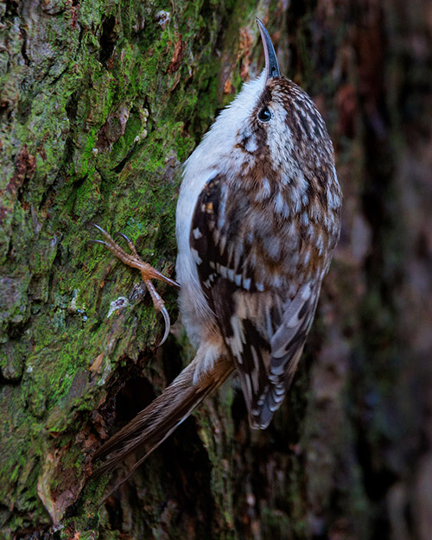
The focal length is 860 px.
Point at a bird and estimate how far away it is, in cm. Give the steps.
Position in the image: (243, 257)
Opposite edges: (129, 474), (263, 25)
Span in the image = sqrt((263 - 129)^2 + (474 - 25)^2) = 469 px
Physical span: about 11.0 cm
Depth = focal length * physical span / span in the image = 860 * 11.0 / 469 = 20.2 cm
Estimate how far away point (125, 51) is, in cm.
18.9
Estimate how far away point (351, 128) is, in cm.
25.5
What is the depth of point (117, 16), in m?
0.185
